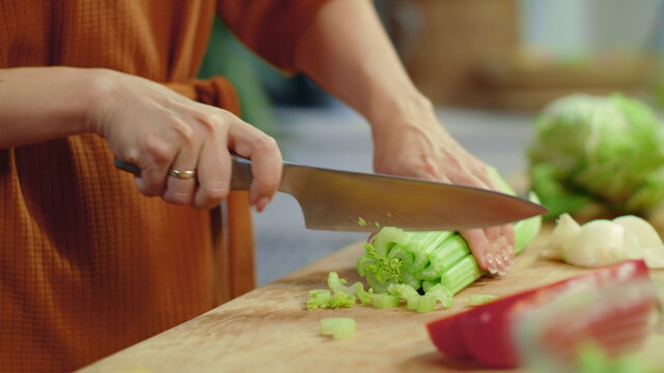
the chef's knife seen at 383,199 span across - 4.1 cm
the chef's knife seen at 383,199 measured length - 32.5 cm
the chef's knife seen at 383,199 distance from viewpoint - 94.3 cm
